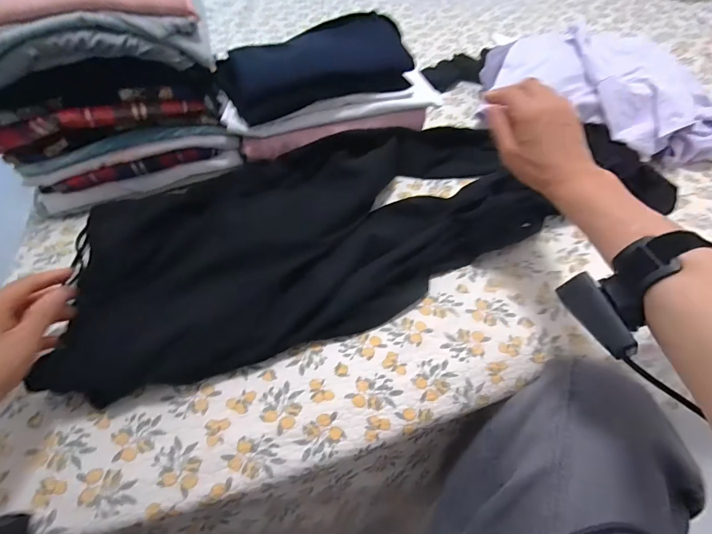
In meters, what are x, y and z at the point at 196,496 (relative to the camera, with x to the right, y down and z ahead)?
(-0.140, 0.201, 0.321)

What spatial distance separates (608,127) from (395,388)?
1.815 ft

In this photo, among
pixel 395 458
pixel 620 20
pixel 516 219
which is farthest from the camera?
pixel 620 20

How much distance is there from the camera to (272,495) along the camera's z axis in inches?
13.73

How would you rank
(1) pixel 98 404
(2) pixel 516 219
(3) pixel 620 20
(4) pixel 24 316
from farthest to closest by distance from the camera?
1. (3) pixel 620 20
2. (2) pixel 516 219
3. (1) pixel 98 404
4. (4) pixel 24 316

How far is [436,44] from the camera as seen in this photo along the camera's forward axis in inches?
36.22

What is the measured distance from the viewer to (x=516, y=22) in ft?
3.262

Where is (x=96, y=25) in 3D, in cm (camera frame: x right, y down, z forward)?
(-28.8, -26.8, 40.9)

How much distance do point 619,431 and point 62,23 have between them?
70.7cm

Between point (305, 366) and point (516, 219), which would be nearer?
point (305, 366)

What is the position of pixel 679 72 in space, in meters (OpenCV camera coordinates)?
(0.515, -0.310, 0.586)

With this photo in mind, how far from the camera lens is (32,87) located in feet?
1.427

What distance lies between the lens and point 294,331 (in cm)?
40.6

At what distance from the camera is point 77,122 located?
45.6 centimetres

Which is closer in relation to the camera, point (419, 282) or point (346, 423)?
point (346, 423)

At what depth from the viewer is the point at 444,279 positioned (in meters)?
0.452

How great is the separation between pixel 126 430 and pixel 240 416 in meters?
0.103

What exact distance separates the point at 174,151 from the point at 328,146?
223 millimetres

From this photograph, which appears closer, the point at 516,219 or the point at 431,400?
the point at 431,400

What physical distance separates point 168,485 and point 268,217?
31.5 cm

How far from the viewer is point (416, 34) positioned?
97.6 cm

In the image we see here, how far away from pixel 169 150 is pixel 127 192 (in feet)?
0.291

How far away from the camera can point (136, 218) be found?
477 millimetres
